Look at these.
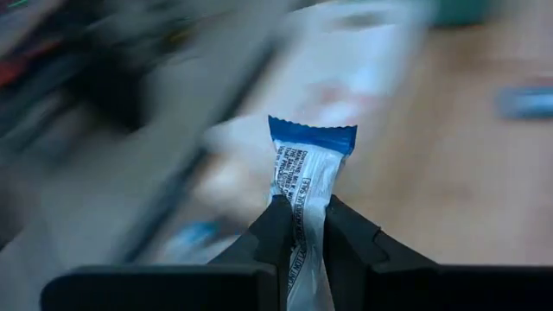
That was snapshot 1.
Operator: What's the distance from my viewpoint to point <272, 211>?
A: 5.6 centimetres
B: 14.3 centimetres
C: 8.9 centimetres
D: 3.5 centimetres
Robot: C: 8.9 centimetres
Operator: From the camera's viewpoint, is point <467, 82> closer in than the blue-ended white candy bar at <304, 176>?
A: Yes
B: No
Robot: B: No
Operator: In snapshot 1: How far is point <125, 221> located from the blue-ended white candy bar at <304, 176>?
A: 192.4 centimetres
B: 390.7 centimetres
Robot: A: 192.4 centimetres
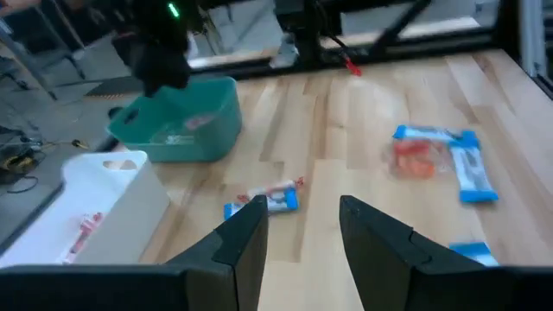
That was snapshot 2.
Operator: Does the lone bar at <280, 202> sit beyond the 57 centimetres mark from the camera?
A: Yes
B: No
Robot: B: No
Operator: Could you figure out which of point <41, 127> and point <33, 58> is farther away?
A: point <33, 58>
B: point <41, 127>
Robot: A: point <33, 58>
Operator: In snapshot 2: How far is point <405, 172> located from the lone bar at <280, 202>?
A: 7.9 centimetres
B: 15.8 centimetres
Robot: B: 15.8 centimetres
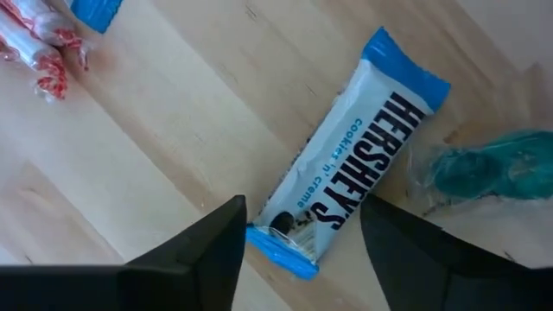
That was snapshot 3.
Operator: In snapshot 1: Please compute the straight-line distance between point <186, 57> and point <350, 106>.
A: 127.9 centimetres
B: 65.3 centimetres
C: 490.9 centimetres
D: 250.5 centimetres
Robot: D: 250.5 centimetres
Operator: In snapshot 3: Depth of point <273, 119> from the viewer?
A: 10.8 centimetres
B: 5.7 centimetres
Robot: A: 10.8 centimetres
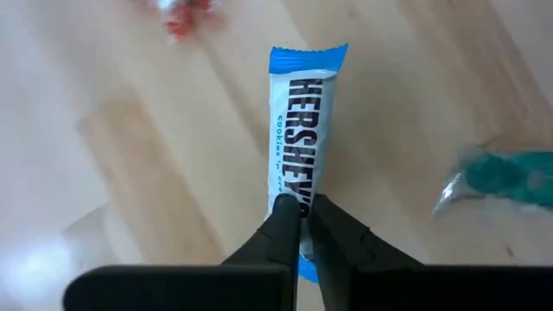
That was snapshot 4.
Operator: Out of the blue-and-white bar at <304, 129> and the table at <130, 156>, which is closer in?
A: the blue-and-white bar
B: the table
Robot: A: the blue-and-white bar
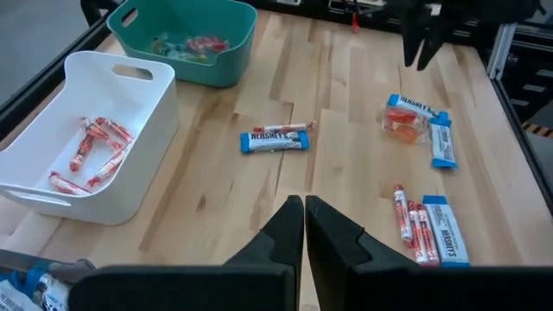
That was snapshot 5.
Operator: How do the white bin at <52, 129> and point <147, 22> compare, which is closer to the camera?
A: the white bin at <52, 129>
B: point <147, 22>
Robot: A: the white bin at <52, 129>
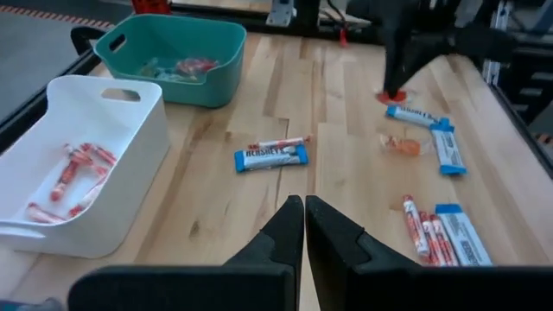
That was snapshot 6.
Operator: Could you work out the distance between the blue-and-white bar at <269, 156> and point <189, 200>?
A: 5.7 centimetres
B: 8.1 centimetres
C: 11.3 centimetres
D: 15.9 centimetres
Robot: C: 11.3 centimetres
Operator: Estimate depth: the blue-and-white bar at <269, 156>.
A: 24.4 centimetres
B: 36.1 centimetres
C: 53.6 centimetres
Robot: B: 36.1 centimetres
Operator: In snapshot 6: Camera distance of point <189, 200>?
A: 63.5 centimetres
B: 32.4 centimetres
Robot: B: 32.4 centimetres
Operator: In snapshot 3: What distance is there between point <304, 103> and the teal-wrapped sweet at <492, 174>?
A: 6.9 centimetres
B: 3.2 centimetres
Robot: A: 6.9 centimetres
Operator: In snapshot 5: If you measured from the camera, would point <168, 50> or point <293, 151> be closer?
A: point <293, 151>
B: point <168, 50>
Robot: A: point <293, 151>
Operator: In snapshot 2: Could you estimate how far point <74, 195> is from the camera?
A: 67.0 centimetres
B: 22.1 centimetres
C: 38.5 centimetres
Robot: C: 38.5 centimetres
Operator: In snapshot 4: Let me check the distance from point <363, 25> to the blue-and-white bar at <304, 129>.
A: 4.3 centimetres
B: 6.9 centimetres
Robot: B: 6.9 centimetres
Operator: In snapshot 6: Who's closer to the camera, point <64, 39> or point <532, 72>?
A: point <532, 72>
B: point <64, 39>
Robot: A: point <532, 72>
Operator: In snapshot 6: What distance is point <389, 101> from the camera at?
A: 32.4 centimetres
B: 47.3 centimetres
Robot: B: 47.3 centimetres
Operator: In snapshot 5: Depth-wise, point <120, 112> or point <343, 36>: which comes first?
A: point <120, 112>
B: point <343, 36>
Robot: A: point <120, 112>
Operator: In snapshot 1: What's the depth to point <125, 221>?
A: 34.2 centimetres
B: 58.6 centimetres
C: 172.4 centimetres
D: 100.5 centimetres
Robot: C: 172.4 centimetres
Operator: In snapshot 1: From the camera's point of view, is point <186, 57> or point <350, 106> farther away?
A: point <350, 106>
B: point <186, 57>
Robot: B: point <186, 57>
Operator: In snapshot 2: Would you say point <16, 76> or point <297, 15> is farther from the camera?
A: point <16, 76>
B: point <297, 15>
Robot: A: point <16, 76>
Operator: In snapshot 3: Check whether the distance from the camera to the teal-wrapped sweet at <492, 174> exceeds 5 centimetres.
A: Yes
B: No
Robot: A: Yes
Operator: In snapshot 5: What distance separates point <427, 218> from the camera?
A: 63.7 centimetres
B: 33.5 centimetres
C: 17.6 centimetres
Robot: B: 33.5 centimetres
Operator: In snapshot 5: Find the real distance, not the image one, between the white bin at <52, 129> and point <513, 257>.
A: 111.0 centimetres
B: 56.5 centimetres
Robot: B: 56.5 centimetres
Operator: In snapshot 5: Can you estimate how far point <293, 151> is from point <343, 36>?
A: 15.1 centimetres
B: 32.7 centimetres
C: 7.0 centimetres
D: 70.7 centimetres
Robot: B: 32.7 centimetres
